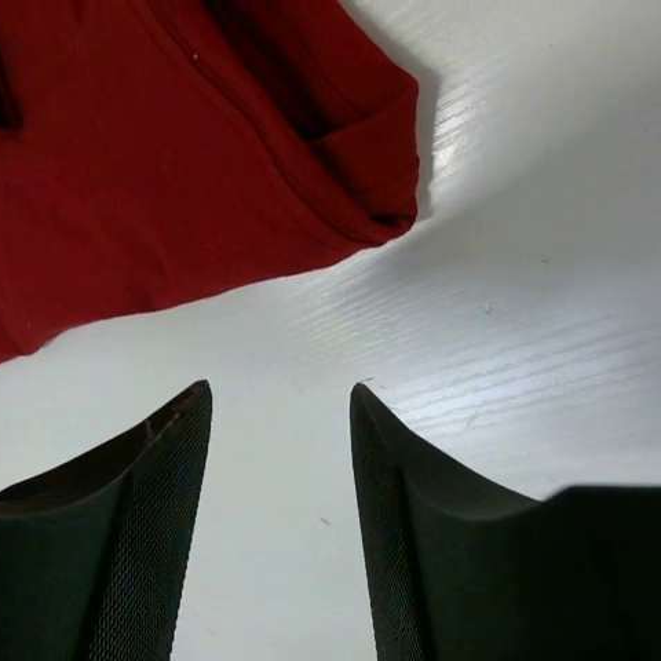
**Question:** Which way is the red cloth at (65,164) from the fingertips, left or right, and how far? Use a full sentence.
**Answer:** The off-center distance of the red cloth at (65,164) from the gripper centerline is 3.3 inches left.

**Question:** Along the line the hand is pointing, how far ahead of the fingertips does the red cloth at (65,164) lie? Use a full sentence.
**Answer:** Counting only the direction the gripper points, the red cloth at (65,164) is ahead of the jaw tips by 3.8 inches.

